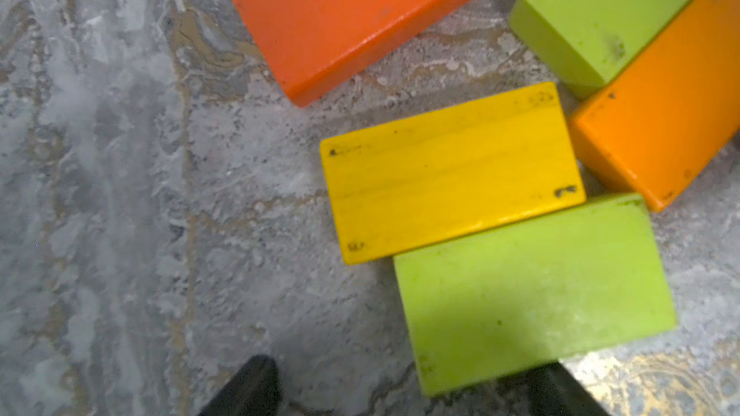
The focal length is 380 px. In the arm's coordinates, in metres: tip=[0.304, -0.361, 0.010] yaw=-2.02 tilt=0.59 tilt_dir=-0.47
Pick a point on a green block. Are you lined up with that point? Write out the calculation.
Green block: at (521, 295)
Going straight down, the gripper lands at: (404, 378)
Error right in the picture ≈ 0.026 m
Error up in the picture ≈ 0.022 m
Picture right, in the arm's axes = (cos(yaw), sin(yaw)) = (cos(-2.02), sin(-2.02)) = (-0.434, -0.901)
Picture up, in the arm's axes = (-sin(yaw), cos(yaw)) = (0.901, -0.434)
Move = error right × picture right + error up × picture up = 0.026 × (-0.434, -0.901) + 0.022 × (0.901, -0.434) = (0.009, -0.033) m
Target = tip + move = (0.304, -0.361) + (0.009, -0.033) = (0.313, -0.394) m
Distance to move = √(0.009² + (-0.033)²) = 0.034 m
Lined up (within 0.02 m)? 0.034 ≥ 0.02, so no
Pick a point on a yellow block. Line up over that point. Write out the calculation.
Yellow block: at (435, 176)
Going straight down, the gripper lands at: (404, 378)
Error right in the picture ≈ 0.007 m
Error up in the picture ≈ 0.047 m
Picture right, in the arm's axes = (cos(yaw), sin(yaw)) = (cos(-2.02), sin(-2.02)) = (-0.434, -0.901)
Picture up, in the arm's axes = (-sin(yaw), cos(yaw)) = (0.901, -0.434)
Move = error right × picture right + error up × picture up = 0.007 × (-0.434, -0.901) + 0.047 × (0.901, -0.434) = (0.039, -0.027) m
Target = tip + move = (0.304, -0.361) + (0.039, -0.027) = (0.343, -0.388) m
Distance to move = √(0.039² + (-0.027)²) = 0.047 m
Already lined up (within 0.02 m)? 0.047 ≥ 0.02, so no
